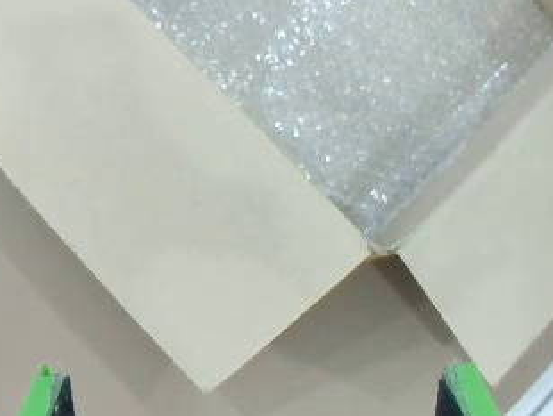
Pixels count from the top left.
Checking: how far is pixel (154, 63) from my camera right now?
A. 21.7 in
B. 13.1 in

B. 13.1 in

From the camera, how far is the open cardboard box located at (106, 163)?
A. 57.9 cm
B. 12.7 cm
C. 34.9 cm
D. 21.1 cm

C. 34.9 cm

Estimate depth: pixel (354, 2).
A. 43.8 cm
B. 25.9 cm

A. 43.8 cm

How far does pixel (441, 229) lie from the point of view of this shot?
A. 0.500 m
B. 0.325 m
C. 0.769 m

B. 0.325 m

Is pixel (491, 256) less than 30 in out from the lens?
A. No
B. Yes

B. Yes

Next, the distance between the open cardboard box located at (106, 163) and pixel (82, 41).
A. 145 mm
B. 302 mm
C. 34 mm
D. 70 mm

D. 70 mm

